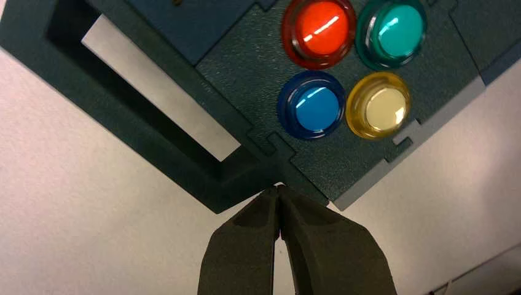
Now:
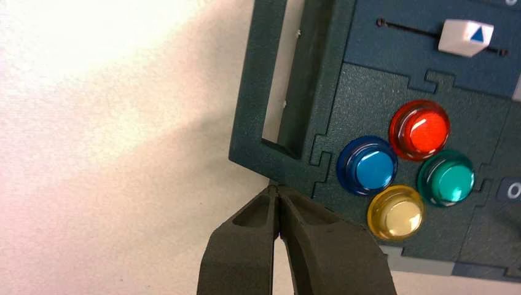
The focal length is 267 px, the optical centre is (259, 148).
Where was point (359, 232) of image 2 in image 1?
on the gripper
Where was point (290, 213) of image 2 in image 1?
on the gripper
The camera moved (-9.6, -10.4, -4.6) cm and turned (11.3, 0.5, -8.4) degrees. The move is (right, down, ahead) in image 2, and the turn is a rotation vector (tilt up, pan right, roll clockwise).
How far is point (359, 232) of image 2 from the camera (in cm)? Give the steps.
Match in image 1: it moves with the camera, so can't triangulate
Depth ≈ 8.2 cm
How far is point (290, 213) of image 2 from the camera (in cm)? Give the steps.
Match in image 1: it moves with the camera, so can't triangulate
Depth ≈ 10.6 cm
